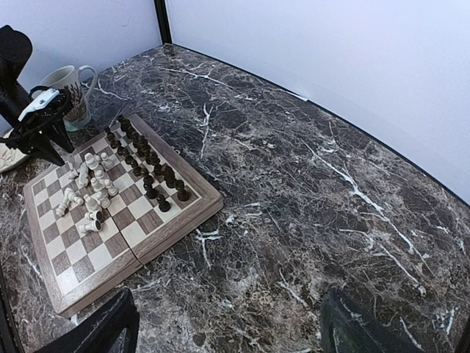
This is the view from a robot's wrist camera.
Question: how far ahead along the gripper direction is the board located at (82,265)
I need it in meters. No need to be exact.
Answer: around 0.15 m

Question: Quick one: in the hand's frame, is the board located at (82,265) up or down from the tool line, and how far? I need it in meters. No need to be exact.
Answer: down by 0.14 m

